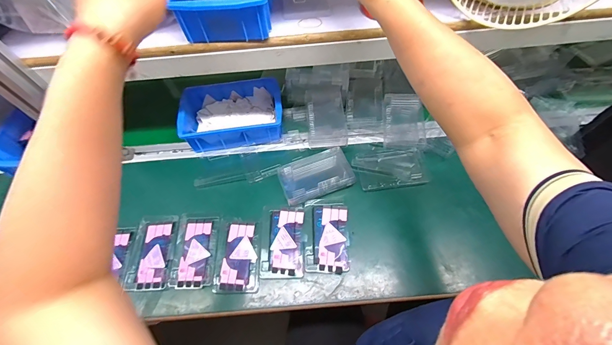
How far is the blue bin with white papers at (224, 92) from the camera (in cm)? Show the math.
Endpoints: (176, 121), (282, 108)
Real span ≈ 22.5 cm
Apparent span = √((282 − 176)² + (121 − 108)²) = 107 px
Focal length ≈ 290 px
Depth = focal length × real span ÷ apparent span = 290 × 22.5 ÷ 107 = 61.0 cm
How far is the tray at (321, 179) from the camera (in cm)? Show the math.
Endpoints: (282, 189), (350, 165)
Real span ≈ 13.7 cm
Apparent span = √((350 − 282)² + (189 − 165)²) = 72 px
Depth = focal length × real span ÷ apparent span = 290 × 13.7 ÷ 72 = 55.2 cm
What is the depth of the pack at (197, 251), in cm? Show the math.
Endpoints: (199, 214), (189, 289)
Real span ≈ 13.3 cm
Apparent span = √((199 − 189)² + (289 − 214)²) = 76 px
Depth = focal length × real span ÷ apparent span = 290 × 13.3 ÷ 76 = 50.8 cm
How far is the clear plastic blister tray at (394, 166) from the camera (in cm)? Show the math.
Endpoints: (352, 168), (422, 158)
Real span ≈ 13.8 cm
Apparent span = √((422 − 352)² + (168 − 158)²) = 71 px
Depth = focal length × real span ÷ apparent span = 290 × 13.8 ÷ 71 = 56.4 cm
